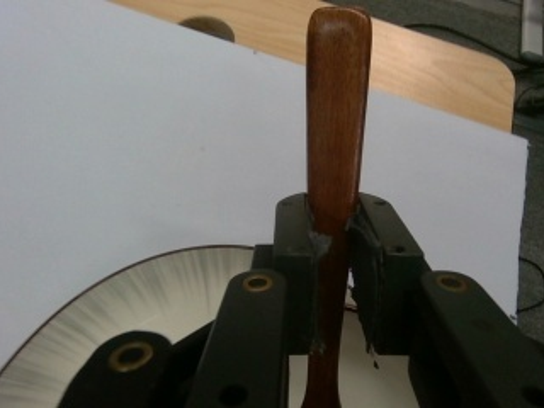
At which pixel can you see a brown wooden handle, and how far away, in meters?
(335,102), 0.082 meters

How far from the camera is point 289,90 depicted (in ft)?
0.812

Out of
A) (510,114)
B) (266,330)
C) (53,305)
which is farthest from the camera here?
(510,114)

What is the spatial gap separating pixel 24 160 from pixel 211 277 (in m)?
0.135

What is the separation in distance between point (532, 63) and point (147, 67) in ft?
4.662

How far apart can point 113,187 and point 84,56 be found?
10.2cm

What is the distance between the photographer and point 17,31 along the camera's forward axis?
10.14 inches

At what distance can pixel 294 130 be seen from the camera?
0.234 meters

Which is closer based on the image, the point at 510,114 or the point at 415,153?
the point at 415,153

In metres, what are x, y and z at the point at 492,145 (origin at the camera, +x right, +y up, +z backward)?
(0.146, 0.039, -0.235)

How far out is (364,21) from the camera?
7.5 cm

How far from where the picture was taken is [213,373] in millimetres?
52

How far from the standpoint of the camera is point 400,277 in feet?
0.249

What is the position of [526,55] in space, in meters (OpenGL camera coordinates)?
(0.869, 0.510, -1.194)

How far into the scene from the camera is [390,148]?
0.230m

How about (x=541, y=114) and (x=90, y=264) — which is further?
(x=541, y=114)

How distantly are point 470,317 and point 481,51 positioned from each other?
4.789 ft

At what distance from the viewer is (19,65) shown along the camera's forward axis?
24.6 cm
